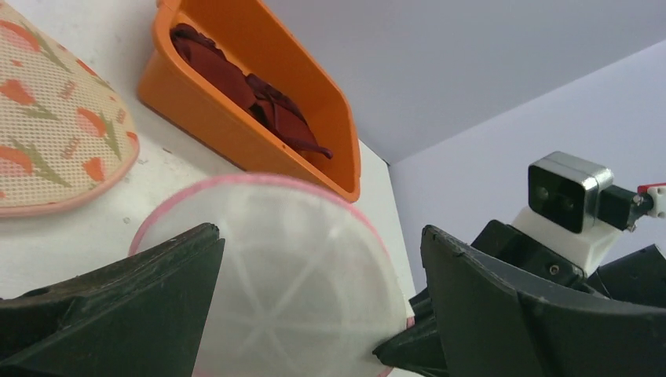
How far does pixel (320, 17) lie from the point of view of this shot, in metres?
0.690

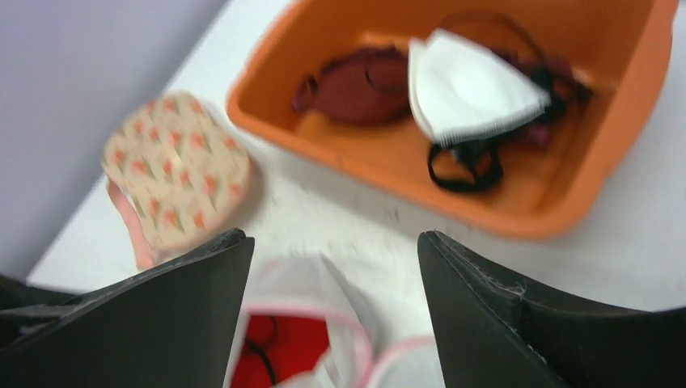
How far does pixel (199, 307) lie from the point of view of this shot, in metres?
0.099

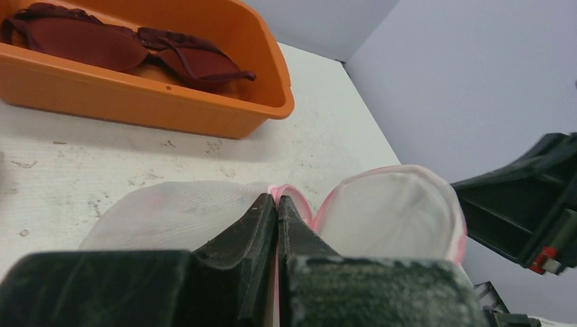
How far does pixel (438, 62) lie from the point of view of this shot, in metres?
0.741

